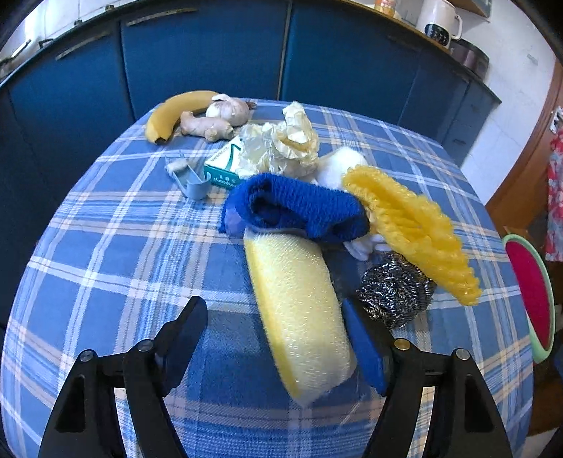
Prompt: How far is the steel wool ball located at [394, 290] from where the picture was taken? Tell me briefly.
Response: The camera is 10.3 centimeters from the steel wool ball located at [394, 290].

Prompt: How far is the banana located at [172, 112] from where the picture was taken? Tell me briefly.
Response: The camera is 23.6 centimeters from the banana located at [172, 112].

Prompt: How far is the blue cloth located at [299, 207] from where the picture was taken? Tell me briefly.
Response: The camera is 10.3 centimeters from the blue cloth located at [299, 207].

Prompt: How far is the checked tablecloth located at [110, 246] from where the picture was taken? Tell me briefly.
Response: The camera is 13.6 centimeters from the checked tablecloth located at [110, 246].

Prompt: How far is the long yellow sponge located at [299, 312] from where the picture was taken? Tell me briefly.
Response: The camera is 9.6 centimeters from the long yellow sponge located at [299, 312].

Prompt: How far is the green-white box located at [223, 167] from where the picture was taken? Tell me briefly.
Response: The camera is 17.3 centimeters from the green-white box located at [223, 167].

